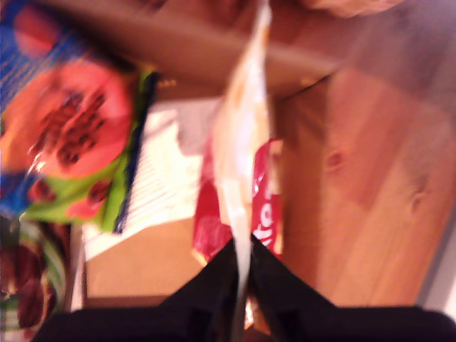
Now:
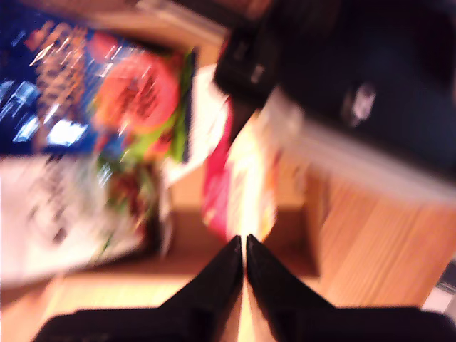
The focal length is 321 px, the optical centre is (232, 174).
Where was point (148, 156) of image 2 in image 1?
[64, 220]
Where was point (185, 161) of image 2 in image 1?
[119, 228]
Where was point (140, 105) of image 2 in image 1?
[68, 140]
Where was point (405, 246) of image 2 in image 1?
hidden
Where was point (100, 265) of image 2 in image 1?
out of view
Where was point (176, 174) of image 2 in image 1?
[101, 247]
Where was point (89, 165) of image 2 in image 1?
out of view
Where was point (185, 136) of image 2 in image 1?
[124, 192]
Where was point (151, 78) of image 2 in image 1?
[96, 103]
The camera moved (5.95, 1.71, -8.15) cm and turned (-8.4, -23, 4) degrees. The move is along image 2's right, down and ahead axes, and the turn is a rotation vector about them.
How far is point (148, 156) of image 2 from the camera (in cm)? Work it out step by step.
Same point in image 1: (64, 220)
Lens distortion: small
With the camera's turn undone = (64, 220) rotated by (8.4, 23, -4) degrees = (209, 176)
Disparity in x = 209 - 148 = 61 px
Pixels from centre = 209 - 232 = -23 px
Depth = (focal length * move right - pixels from centre * move ahead) / disparity = (321 * 5.95 - (-23) * (-8.15)) / 61 = (1909.95 - 187.45) / 61 = 1722.5 / 61 = 28.2 cm
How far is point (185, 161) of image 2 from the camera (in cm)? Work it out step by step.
Same point in image 1: (119, 228)
Lens distortion: small
With the camera's turn undone = (119, 228) rotated by (8.4, 23, -4) degrees = (255, 181)
Disparity in x = 255 - 185 = 70 px
Pixels from centre = 255 - 232 = 23 px
Depth = (focal length * move right - pixels from centre * move ahead) / disparity = (321 * 5.95 - 23 * (-8.15)) / 70 = (1909.95 - (-187.45)) / 70 = 2097.4 / 70 = 30.0 cm
